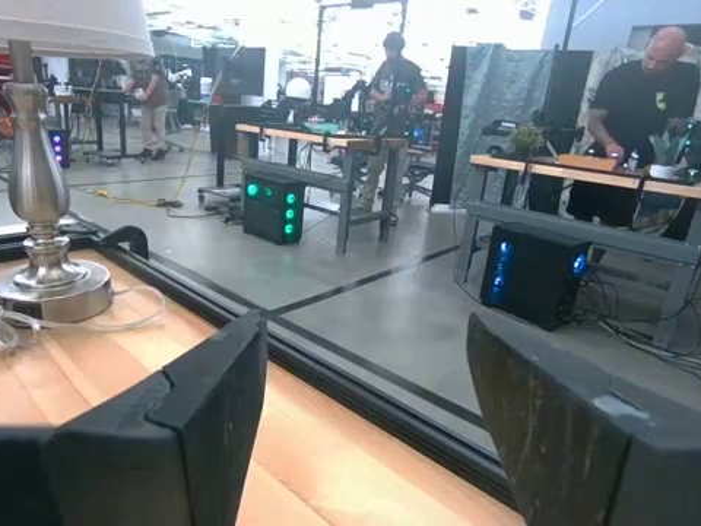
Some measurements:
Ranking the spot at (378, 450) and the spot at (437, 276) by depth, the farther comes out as the spot at (437, 276).
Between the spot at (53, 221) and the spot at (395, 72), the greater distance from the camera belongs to the spot at (395, 72).
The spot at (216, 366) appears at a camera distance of 77 millimetres.
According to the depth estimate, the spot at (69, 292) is 499 millimetres from the camera.
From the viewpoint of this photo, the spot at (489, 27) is 4219 millimetres away.
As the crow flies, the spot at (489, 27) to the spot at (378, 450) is 4609 millimetres.
